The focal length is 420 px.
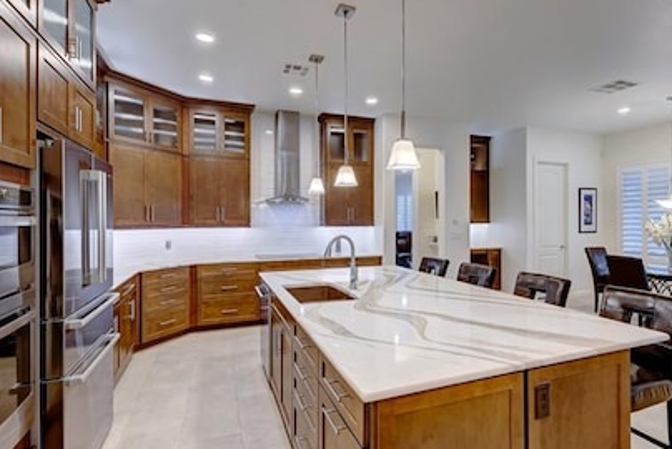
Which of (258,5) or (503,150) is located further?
(503,150)

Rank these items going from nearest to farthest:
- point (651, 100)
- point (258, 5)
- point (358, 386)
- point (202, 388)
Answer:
1. point (358, 386)
2. point (258, 5)
3. point (202, 388)
4. point (651, 100)

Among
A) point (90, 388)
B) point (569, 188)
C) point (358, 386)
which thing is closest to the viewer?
point (358, 386)

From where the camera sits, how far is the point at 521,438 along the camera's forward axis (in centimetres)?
140

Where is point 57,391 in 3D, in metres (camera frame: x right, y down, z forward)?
(-1.25, 0.76, 2.01)

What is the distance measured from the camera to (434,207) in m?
6.87

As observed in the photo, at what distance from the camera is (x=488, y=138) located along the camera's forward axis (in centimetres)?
729

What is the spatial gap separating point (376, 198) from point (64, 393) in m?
4.52

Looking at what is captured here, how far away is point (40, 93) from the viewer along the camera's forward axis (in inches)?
78.4

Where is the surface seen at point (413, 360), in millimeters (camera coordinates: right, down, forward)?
(277, 470, 1424)

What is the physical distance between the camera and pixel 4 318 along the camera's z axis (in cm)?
169

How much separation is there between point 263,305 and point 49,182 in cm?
203

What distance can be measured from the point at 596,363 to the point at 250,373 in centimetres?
299

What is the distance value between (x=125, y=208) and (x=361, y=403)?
13.7 feet

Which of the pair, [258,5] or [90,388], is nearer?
[90,388]

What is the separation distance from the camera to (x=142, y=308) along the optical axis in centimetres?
448

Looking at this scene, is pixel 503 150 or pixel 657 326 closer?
pixel 657 326

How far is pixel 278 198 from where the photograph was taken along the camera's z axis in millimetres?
5643

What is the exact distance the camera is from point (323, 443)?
66.7 inches

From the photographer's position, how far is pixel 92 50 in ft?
9.39

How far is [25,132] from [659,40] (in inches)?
173

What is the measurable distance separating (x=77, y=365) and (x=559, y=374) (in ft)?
7.25

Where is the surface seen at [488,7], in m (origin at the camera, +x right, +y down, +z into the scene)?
(1.10, -1.55, 2.87)
